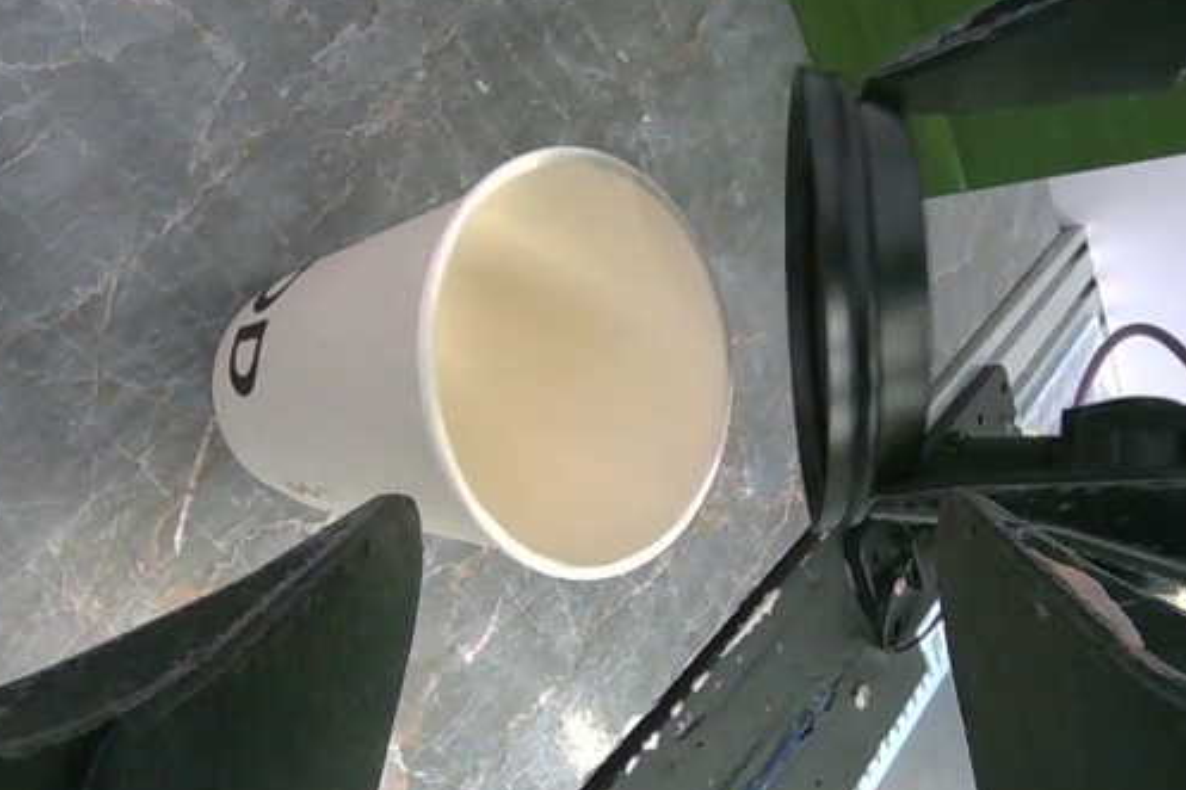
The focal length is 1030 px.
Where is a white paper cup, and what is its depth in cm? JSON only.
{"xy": [583, 397], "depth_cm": 25.3}
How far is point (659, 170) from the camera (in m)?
0.401
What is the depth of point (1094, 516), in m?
0.153
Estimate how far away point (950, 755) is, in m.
0.555
